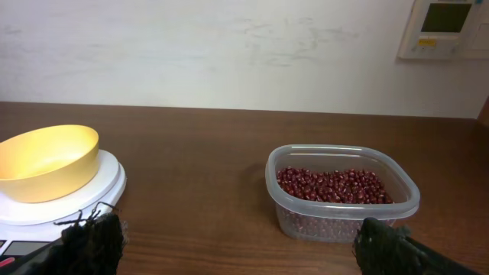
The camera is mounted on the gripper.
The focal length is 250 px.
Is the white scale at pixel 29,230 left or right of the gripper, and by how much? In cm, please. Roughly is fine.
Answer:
left by 23
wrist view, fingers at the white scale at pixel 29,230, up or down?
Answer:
down
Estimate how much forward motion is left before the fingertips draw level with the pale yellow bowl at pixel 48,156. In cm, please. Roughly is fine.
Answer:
23
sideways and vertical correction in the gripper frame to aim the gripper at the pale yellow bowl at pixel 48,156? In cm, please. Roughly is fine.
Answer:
left by 27, down by 10
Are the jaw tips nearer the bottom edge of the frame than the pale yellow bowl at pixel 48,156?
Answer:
yes
